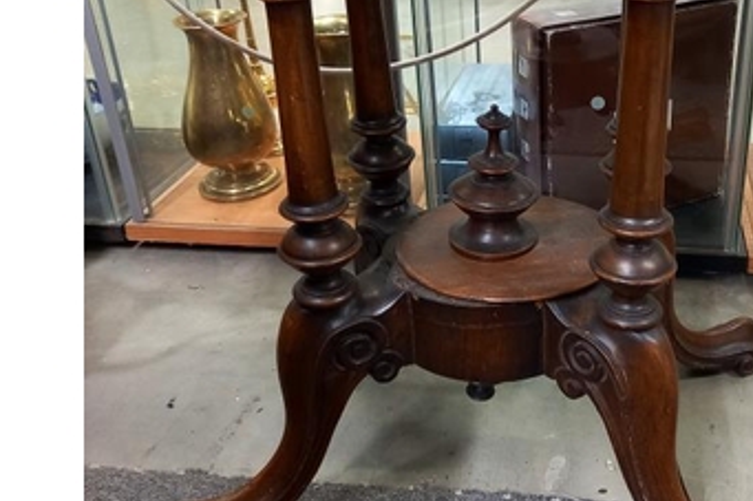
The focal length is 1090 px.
When you look at this photo, can you tell me which of the two, the surface at (224, 235) or the carved scroll foot @ (656, 475), is positioned farther away from the camera that took it?
a) the surface at (224, 235)
b) the carved scroll foot @ (656, 475)
a) the surface at (224, 235)
Is the surface at (751, 491) or is the brass vase @ (226, 111) the farther one from the camera?
a) the surface at (751, 491)
b) the brass vase @ (226, 111)
b) the brass vase @ (226, 111)
Figure out the depth difference between the surface at (405, 457) and the closer surface at (376, 332)
a) 15.2 centimetres
b) 8.3 centimetres
c) 28.0 centimetres
a) 15.2 centimetres
